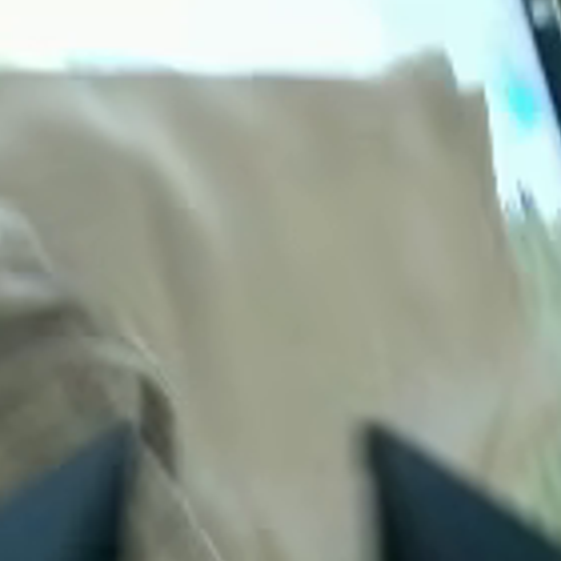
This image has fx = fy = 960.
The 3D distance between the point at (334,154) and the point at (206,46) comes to 9.6 cm.
